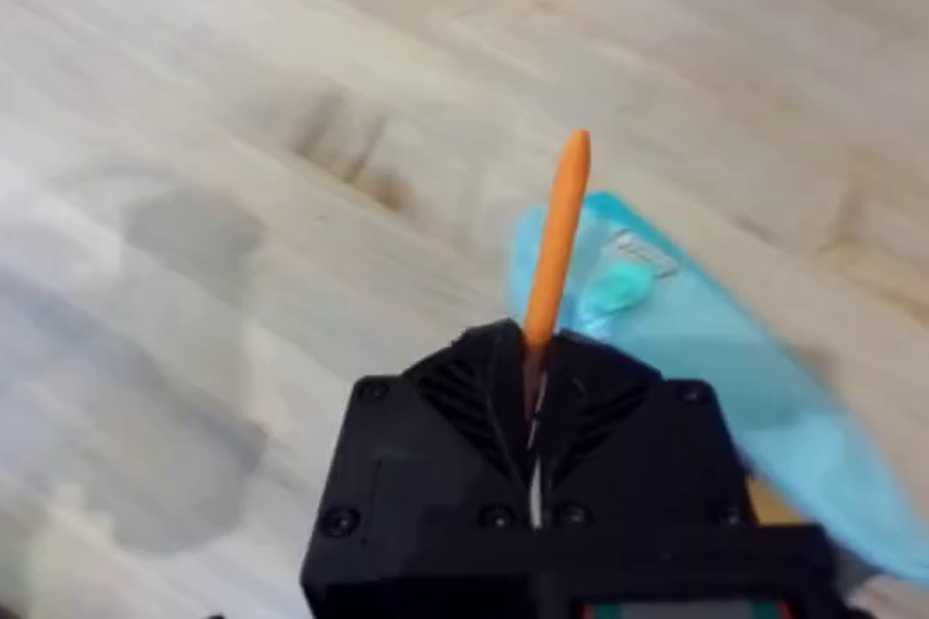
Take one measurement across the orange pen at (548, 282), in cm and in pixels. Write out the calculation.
Physical span ~ 7.3 cm
Edges: (530, 367), (580, 132)
Apparent span = sqrt((580 - 530)**2 + (367 - 132)**2) = 240 px
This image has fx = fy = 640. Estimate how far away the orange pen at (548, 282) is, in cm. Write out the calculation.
Distance from the camera = focal length * physical span / apparent span = 640 * 7.3 / 240 = 19.5 cm
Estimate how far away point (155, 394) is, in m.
0.352
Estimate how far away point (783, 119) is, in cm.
35.1
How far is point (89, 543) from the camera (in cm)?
34.4
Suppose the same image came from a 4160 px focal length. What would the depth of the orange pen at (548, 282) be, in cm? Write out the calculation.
Distance from the camera = focal length * physical span / apparent span = 4160 * 7.3 / 240 = 126.5 cm
